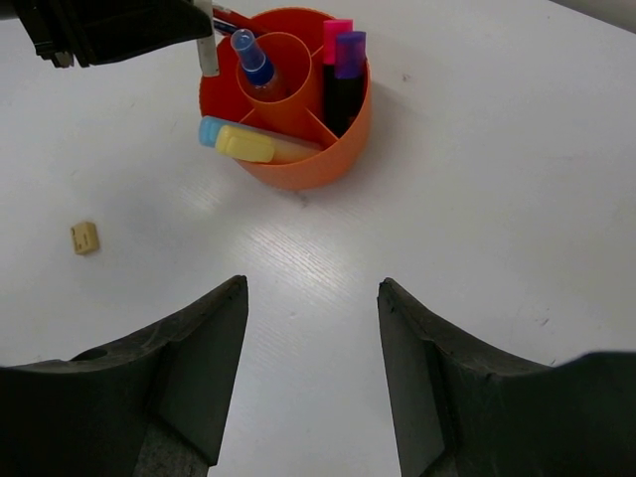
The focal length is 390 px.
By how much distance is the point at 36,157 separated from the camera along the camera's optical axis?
0.47 meters

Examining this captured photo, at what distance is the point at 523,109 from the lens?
1.273 feet

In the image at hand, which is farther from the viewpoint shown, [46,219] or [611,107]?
[46,219]

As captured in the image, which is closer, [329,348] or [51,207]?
[329,348]

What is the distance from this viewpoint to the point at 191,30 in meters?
0.25

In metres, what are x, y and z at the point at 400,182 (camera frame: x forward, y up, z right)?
(0.395, 0.054, 0.075)

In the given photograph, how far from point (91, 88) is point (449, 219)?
1.477 ft

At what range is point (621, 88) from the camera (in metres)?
0.38

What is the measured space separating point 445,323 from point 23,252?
520 mm

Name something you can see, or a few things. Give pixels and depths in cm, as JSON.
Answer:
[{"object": "yellow stick", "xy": [253, 144], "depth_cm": 30.4}, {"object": "pot", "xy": [308, 169], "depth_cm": 32.8}, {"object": "blue strip", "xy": [209, 129], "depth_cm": 30.2}]

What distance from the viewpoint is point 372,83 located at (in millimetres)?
418

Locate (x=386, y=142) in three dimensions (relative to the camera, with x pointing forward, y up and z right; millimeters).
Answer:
(404, 96, 61)

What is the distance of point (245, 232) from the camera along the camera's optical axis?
0.41 m

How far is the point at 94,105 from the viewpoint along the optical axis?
18.47 inches

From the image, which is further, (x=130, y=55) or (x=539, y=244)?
(x=539, y=244)

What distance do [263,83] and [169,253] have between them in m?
0.22

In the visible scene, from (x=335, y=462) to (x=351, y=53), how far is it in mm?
359

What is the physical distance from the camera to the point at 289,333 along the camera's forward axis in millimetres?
385
